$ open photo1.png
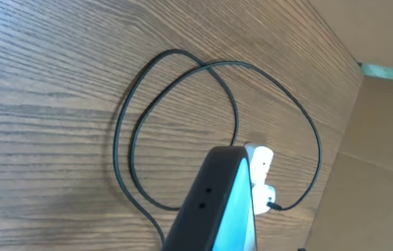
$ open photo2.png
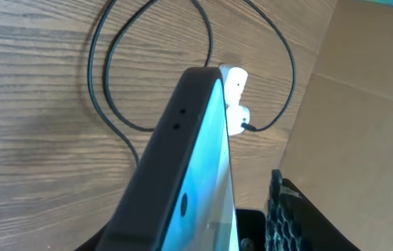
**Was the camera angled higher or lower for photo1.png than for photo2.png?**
higher

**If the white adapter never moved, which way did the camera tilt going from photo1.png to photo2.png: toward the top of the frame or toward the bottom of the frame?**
toward the bottom of the frame

